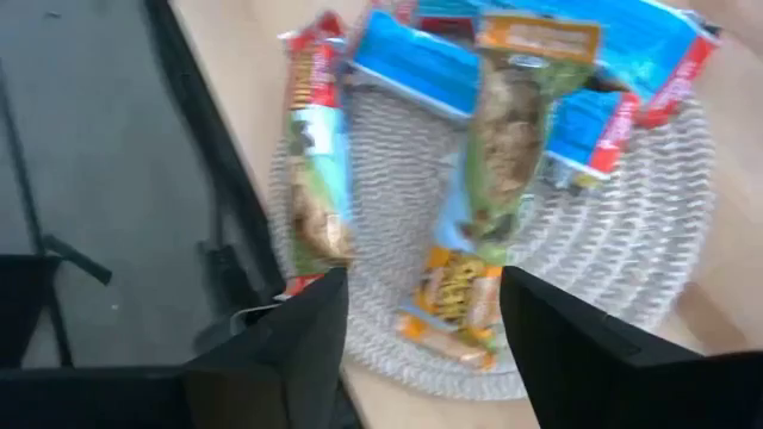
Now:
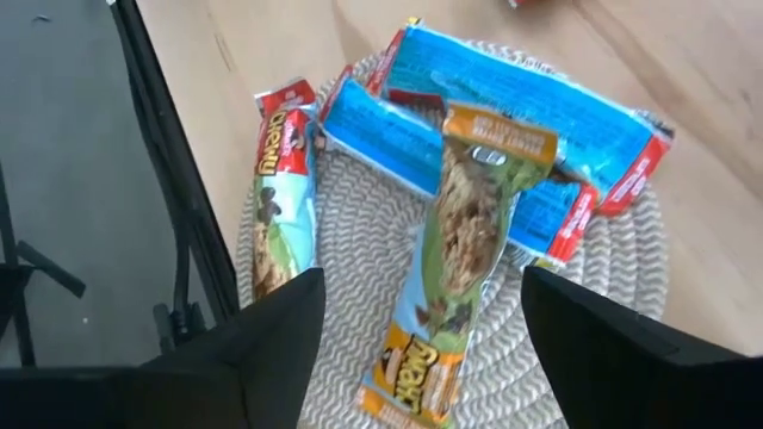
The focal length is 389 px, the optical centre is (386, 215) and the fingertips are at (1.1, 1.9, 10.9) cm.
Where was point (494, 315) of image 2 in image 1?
[531, 234]
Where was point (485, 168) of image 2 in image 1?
[525, 72]
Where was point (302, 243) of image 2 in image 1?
[336, 176]
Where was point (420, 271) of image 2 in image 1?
[460, 186]
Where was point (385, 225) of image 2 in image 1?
[419, 156]
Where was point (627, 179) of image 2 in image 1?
[670, 84]
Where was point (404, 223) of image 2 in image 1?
[438, 152]
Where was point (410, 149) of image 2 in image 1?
[444, 71]
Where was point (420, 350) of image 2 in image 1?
[461, 266]
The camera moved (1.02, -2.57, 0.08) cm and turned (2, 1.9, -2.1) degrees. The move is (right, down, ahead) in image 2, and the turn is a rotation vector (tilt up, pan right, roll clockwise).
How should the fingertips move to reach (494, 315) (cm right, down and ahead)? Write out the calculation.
Same point in image 1: (531, 234)
Lens distortion: small
With the camera's turn undone = (531, 234) rotated by (-2, -1.9, 2.1) degrees = (516, 252)
Disparity in y = 252 − 315 = -63 px
Pixels from centre = 252 − 215 = 37 px
Depth = (focal length × move down − pixels from centre × move ahead) ÷ disparity = (389 × (-2.57) − 37 × 0.08) ÷ (-63) = (-999.73 − 2.96) ÷ (-63) = -1002.69 ÷ (-63) = 15.9 cm
Right of the camera = (x − centre x) × depth ÷ focal length = (494 − 386) × 15.9 ÷ 389 = 4.4 cm
Down from the camera = (y − centre y) × depth ÷ focal length = (315 − 215) × 15.9 ÷ 389 = 4.1 cm
Offset = (right, down, depth) − fingertips = (4.4, 4.1, 15.9) − (1.1, 1.9, 10.9) = (3.3, 2.2, 5.0) cm
If I closed now, would that point be between the fingertips? no
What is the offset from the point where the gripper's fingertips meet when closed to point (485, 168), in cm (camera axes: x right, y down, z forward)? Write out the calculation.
Same point in image 1: (525, 72)
Lens distortion: small
With the camera's turn undone = (525, 72) rotated by (-2, -1.9, 2.1) degrees = (514, 94)
Disparity in y = 94 − 168 = -74 px
Pixels from centre = 94 − 215 = -121 px
Depth = (focal length × move down − pixels from centre × move ahead) ÷ disparity = (389 × (-2.57) − (-121) × 0.08) ÷ (-74) = (-999.73 − (-9.68)) ÷ (-74) = -990.05 ÷ (-74) = 13.4 cm
Right of the camera = (x − centre x) × depth ÷ focal length = (485 − 386) × 13.4 ÷ 389 = 3.4 cm
Down from the camera = (y − centre y) × depth ÷ focal length = (168 − 215) × 13.4 ÷ 389 = -1.6 cm
Offset = (right, down, depth) − fingertips = (3.4, -1.6, 13.4) − (1.1, 1.9, 10.9) = (2.3, -3.5, 2.5) cm
If I closed now, would that point be between the fingertips? no
